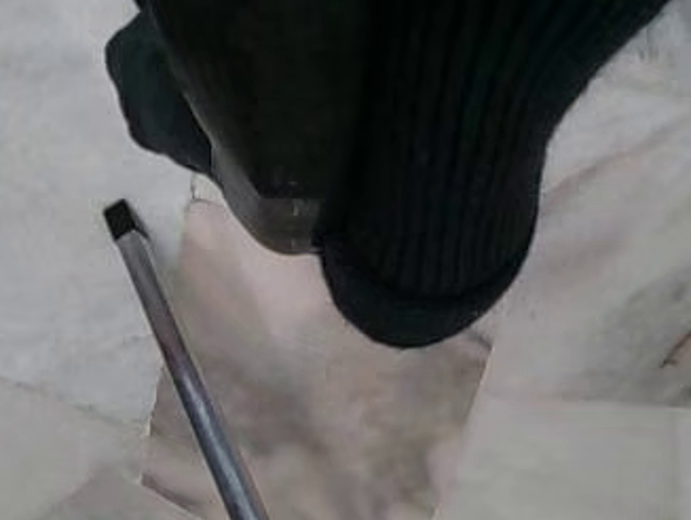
> How far is point 434,406 from me, looking through this camera?
About 82.6 cm.
> Along the camera's optical axis, how much farther is point 394,428 than the black knitted cloth at 506,28?
About 76.2 cm.
> Camera distance of point 187,214?
About 71.1 cm.
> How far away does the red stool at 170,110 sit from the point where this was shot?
Not visible.
